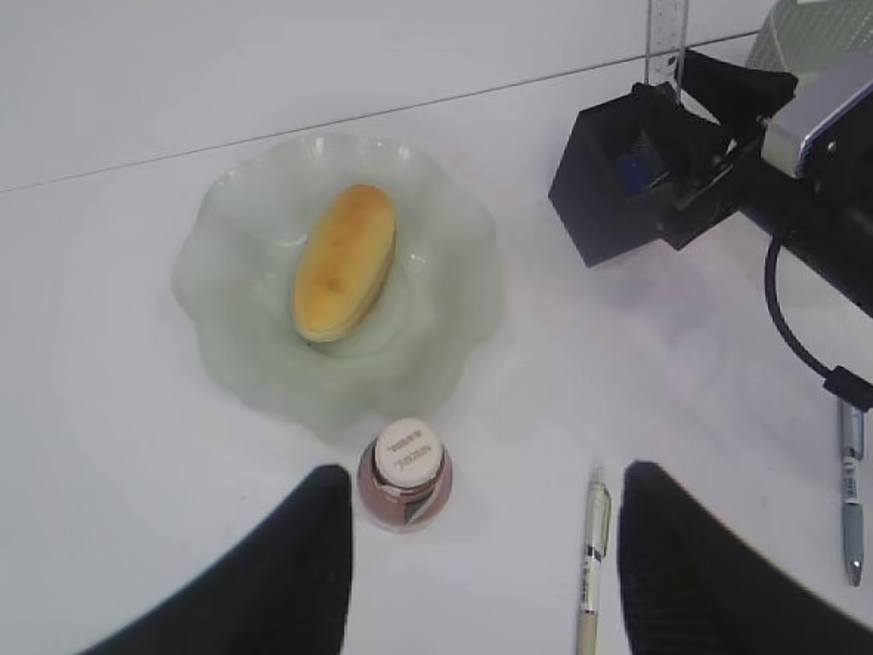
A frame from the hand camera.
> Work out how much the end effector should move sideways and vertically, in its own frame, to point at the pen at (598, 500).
8.2 centimetres right and 22.0 centimetres down
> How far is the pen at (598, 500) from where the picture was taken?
50.2 centimetres
